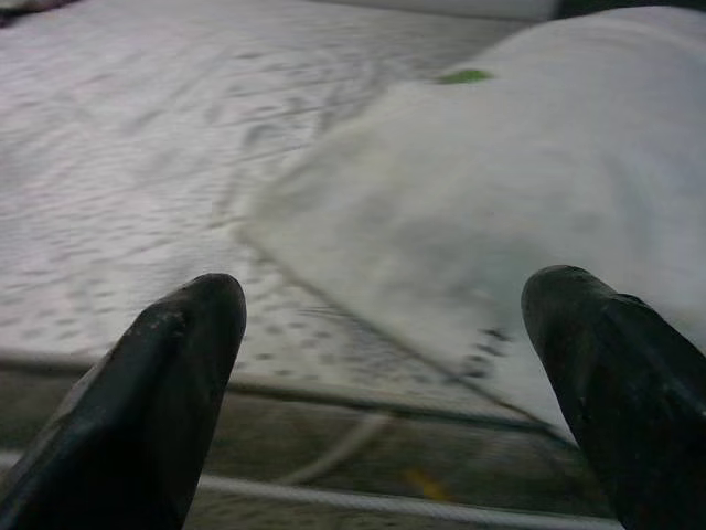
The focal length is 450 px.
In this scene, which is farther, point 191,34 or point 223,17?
point 223,17

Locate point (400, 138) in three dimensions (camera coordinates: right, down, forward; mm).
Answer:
(32, -89, 318)

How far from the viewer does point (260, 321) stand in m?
0.308

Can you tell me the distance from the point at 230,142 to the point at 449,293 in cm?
35.3

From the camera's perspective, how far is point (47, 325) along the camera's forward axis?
290 mm

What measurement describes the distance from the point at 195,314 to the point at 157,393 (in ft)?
0.058

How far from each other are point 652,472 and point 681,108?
289 mm

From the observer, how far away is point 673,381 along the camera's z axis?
5.9 centimetres

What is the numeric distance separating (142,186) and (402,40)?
78.7 cm

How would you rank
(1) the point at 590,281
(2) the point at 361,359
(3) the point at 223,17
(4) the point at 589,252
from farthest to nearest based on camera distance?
(3) the point at 223,17 → (2) the point at 361,359 → (4) the point at 589,252 → (1) the point at 590,281

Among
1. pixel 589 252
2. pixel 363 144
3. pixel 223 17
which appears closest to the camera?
pixel 589 252

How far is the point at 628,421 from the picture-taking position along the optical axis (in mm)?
66

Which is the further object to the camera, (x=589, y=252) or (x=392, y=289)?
(x=392, y=289)

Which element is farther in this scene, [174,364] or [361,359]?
[361,359]

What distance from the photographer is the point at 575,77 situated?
12.06 inches

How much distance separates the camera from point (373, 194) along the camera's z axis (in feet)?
1.035

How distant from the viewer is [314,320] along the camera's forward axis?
313mm

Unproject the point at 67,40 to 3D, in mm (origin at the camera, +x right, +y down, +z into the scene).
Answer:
(-517, -404, 808)

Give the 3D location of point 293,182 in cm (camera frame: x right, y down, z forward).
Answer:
(-4.7, -6.3, 34.7)

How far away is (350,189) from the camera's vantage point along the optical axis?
0.326 metres

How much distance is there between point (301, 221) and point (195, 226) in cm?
10.8

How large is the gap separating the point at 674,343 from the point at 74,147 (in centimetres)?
56.5

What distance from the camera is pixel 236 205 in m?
0.421
